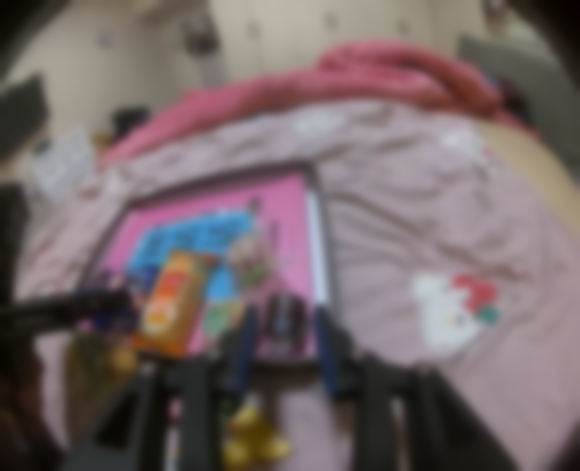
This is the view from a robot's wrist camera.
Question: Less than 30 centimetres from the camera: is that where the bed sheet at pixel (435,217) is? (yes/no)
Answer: yes

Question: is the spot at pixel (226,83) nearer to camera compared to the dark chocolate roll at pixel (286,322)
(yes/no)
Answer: no

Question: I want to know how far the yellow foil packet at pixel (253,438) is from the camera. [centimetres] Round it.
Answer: approximately 9 centimetres

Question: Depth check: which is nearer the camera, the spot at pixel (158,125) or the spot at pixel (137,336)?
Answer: the spot at pixel (137,336)

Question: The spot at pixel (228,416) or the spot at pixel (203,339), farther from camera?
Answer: the spot at pixel (203,339)

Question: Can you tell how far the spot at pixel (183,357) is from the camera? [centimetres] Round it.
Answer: approximately 12 centimetres

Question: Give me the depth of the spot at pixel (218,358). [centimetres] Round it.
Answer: approximately 7 centimetres

